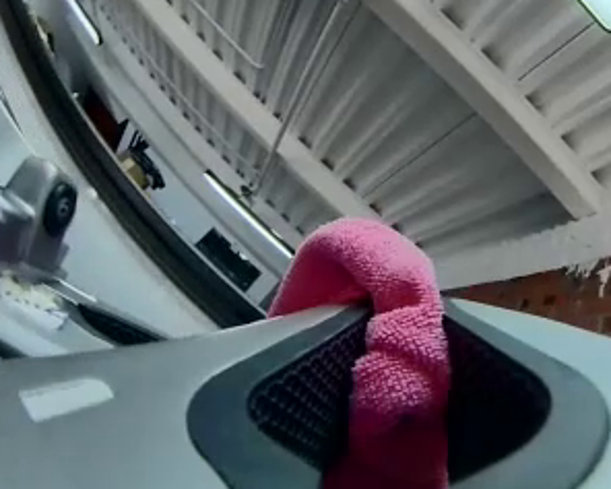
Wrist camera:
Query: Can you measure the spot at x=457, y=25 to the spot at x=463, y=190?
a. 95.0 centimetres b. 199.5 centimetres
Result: a. 95.0 centimetres
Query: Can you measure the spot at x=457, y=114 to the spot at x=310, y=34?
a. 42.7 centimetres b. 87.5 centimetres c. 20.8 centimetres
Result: b. 87.5 centimetres
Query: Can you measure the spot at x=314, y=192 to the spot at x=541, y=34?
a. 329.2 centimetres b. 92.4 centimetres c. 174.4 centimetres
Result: c. 174.4 centimetres
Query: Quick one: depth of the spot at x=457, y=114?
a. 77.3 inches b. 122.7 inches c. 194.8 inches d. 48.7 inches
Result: d. 48.7 inches
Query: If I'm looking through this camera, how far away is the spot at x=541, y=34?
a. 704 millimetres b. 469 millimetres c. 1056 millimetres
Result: a. 704 millimetres
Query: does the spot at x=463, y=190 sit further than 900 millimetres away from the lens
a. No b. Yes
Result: b. Yes
